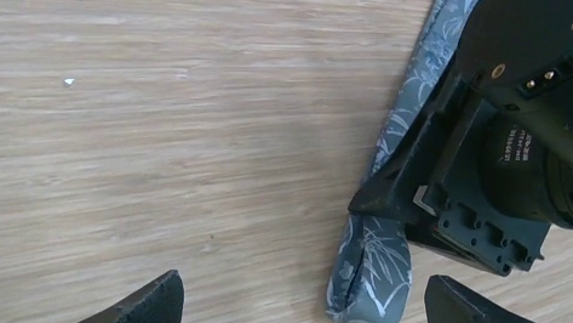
Question: Find the depth of the fabric at pixel (370, 283).
Answer: 26.0cm.

Question: Which way, and how far, should the hand shift sideways to be centered on the fabric at pixel (370, 283)?
Answer: 3.2cm right.

